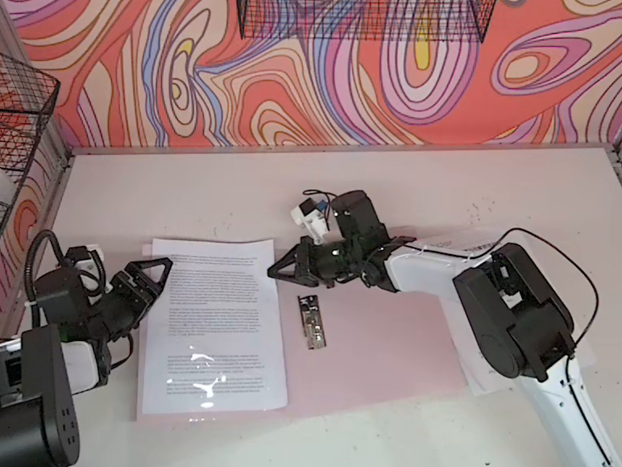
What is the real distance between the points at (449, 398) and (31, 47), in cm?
93.8
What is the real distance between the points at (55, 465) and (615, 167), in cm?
116.6
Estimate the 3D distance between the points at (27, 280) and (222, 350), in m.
0.31
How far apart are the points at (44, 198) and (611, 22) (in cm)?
114.5
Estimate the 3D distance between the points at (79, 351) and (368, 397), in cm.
42.7
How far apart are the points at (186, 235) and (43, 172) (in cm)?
37.8
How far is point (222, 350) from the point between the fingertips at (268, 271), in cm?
16.3
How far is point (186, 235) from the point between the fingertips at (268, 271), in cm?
17.7
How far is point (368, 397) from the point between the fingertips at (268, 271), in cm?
26.7
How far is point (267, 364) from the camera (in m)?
0.91
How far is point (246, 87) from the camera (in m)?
1.17
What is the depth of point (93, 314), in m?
0.81
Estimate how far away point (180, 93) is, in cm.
117.7
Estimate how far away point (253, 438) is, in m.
0.87
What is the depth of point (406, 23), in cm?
107.1
